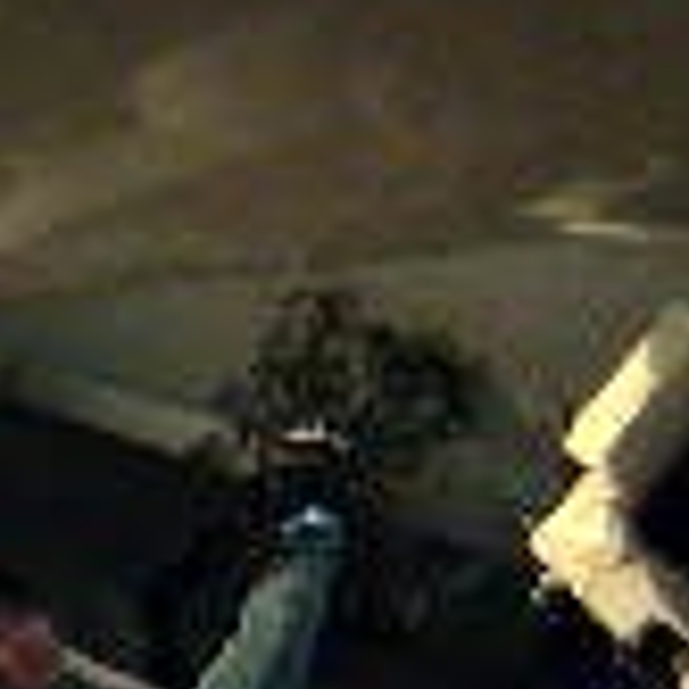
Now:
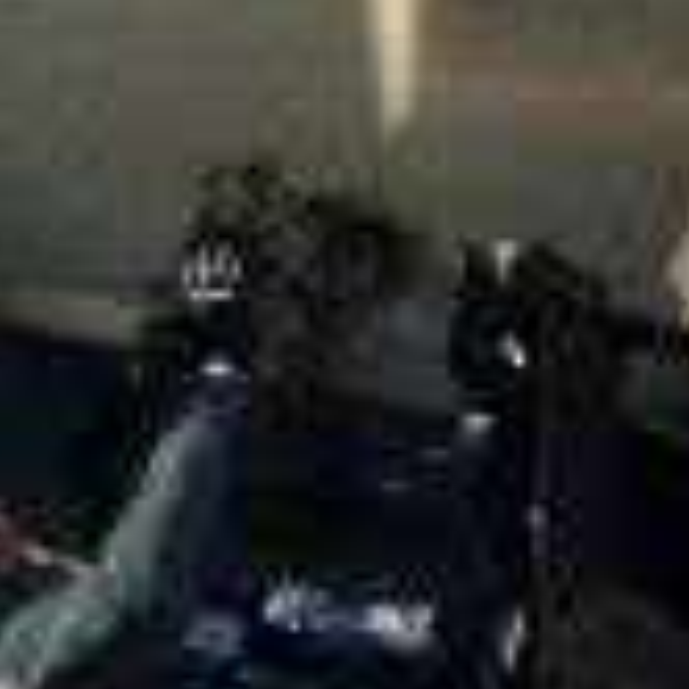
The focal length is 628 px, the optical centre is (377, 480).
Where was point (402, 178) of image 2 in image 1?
[468, 311]
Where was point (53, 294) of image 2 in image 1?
[108, 392]
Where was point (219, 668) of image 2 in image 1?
out of view
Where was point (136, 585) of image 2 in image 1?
out of view
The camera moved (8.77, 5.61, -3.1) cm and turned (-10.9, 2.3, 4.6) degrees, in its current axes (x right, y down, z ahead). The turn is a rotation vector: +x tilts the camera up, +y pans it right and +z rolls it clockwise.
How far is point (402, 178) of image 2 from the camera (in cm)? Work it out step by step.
Match in image 1: (468, 311)
Lens distortion: too large to triangulate
Estimated depth ~ 188.4 cm
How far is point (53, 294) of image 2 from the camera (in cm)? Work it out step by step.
Match in image 1: (108, 392)
Lens distortion: too large to triangulate
Estimated depth ~ 282.5 cm
